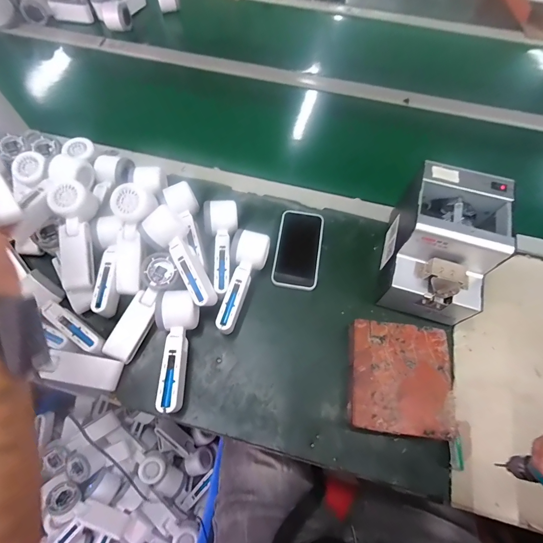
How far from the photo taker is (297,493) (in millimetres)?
540

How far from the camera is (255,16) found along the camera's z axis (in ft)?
3.10

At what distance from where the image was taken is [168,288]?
47.1cm

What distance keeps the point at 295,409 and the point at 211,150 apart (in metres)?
0.76

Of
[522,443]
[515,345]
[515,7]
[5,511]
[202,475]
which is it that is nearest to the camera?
[5,511]

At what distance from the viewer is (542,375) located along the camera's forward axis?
0.47m

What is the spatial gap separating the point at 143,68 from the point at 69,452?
0.90m

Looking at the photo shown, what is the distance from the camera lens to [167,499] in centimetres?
70.4

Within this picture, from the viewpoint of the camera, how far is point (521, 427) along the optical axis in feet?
1.44

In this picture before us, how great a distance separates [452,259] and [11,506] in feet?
1.75

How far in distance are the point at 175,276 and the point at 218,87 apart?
573 mm

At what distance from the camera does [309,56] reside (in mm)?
1039

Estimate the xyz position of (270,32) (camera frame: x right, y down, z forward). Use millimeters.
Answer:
(-3, -724, 979)

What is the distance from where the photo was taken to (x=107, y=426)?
713 mm

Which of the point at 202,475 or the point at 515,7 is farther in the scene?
the point at 515,7

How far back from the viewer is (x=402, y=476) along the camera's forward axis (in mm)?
417

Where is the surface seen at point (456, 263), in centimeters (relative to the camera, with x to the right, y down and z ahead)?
(24.9, -1.1, 43.6)

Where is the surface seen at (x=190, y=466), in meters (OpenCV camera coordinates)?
(-0.187, 0.449, 0.737)

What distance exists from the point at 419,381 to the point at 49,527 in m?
0.74

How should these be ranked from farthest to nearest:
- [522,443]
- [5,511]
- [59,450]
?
[59,450]
[522,443]
[5,511]

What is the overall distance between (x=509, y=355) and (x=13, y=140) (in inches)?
35.17

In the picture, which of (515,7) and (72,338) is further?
(515,7)
